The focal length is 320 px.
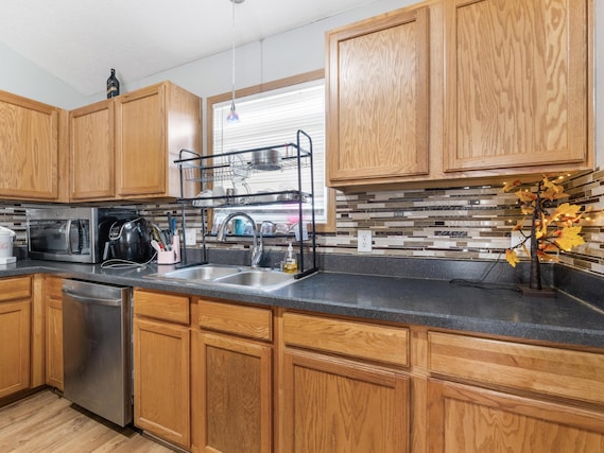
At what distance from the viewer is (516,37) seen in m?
1.18

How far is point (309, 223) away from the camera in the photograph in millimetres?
1912

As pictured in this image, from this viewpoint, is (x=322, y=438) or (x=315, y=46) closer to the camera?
(x=322, y=438)

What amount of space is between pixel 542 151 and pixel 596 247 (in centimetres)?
37

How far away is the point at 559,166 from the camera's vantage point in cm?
112

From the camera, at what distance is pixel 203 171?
224 cm

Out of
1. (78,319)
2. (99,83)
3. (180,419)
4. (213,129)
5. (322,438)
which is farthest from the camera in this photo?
(99,83)

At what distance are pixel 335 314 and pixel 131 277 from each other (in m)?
1.12

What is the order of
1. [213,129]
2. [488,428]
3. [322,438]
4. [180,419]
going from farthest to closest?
[213,129] > [180,419] > [322,438] > [488,428]

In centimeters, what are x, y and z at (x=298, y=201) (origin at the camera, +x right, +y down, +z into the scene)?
(-2, -13, 161)

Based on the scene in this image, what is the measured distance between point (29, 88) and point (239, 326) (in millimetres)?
2718

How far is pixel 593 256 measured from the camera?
3.60 ft

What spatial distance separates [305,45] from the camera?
76.8 inches

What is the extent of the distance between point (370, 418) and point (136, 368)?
1.20 meters

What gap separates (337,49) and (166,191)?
1304mm

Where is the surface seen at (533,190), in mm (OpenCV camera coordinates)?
(1035, -162, 1427)

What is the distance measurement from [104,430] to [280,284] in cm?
135

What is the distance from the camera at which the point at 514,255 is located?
4.21 feet

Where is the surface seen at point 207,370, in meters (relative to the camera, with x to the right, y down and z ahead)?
(-0.42, 0.64, 1.42)

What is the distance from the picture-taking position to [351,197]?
1.79m

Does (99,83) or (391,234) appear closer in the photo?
(391,234)

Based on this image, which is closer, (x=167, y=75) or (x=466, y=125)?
(x=466, y=125)

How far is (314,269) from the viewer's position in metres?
1.74
